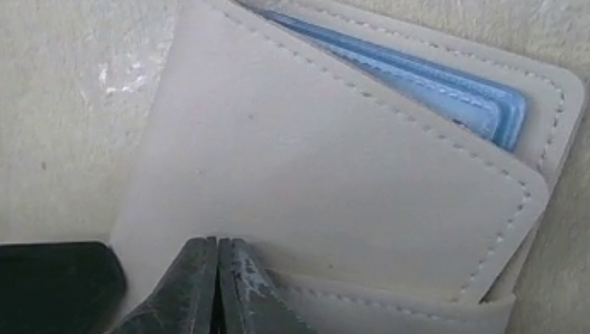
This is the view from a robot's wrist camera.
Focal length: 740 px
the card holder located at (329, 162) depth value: 0.144 metres
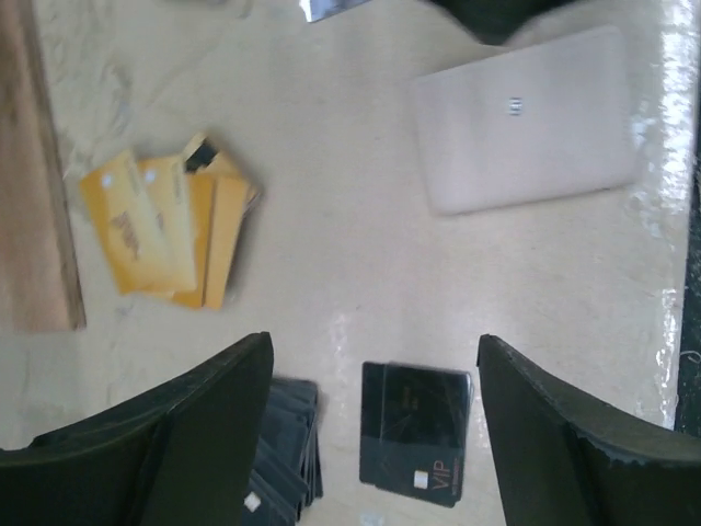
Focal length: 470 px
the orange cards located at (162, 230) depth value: 0.315 metres
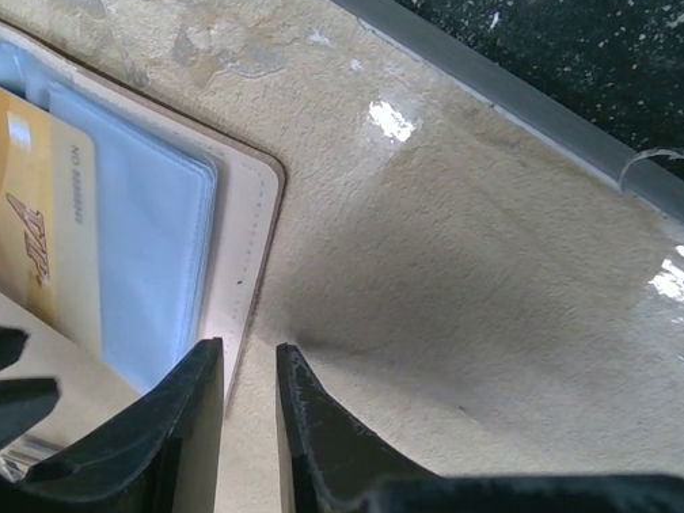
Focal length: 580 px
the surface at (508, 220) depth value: 0.111 metres
